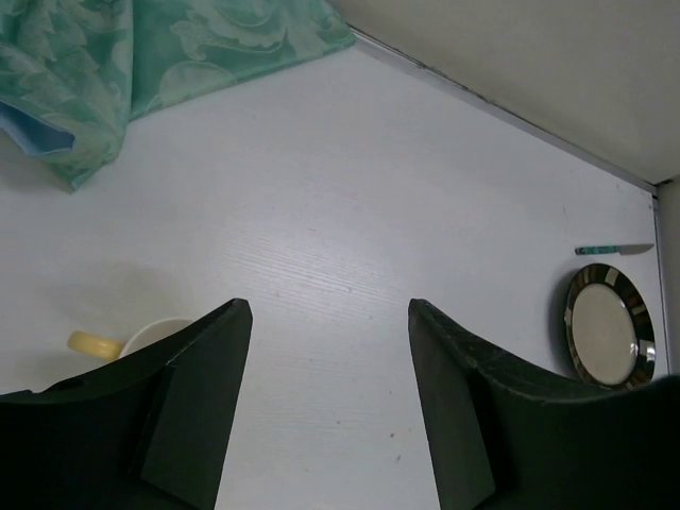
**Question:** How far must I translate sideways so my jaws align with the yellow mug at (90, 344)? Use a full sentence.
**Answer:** Seen from the wrist camera, the yellow mug at (90, 344) is offset from the fingertips by 17.0 centimetres to the left.

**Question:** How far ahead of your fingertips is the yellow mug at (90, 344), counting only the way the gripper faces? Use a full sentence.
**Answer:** The yellow mug at (90, 344) lies ahead of the gripper tips, along the gripper axis, by 5.5 centimetres.

